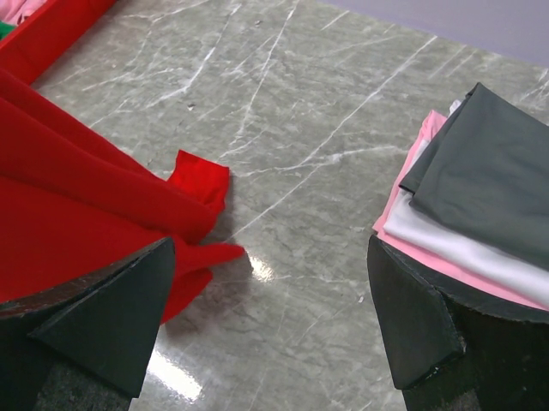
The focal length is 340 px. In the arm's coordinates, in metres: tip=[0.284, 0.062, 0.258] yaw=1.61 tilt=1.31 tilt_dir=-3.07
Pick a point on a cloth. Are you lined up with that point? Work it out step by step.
Cloth: pixel (479, 179)
Where the gripper would land if it went straight down: (300, 315)
Offset right in the picture: about 0.197 m
Offset up in the picture: about 0.131 m
Picture right, in the arm's axes = (cos(yaw), sin(yaw)) = (cos(1.61), sin(1.61)) = (-0.039, 0.999)
Picture up, in the arm's axes = (-sin(yaw), cos(yaw)) = (-0.999, -0.039)
Move = offset right * picture right + offset up * picture up = 0.197 * (-0.039, 0.999) + 0.131 * (-0.999, -0.039) = (-0.139, 0.192) m
New position = tip + move = (0.284, 0.062) + (-0.139, 0.192) = (0.145, 0.254) m
Distance to move = sqrt((-0.139)^2 + 0.192^2) = 0.237 m
Lined up (within 0.02 m)? 0.237 >= 0.02, so no
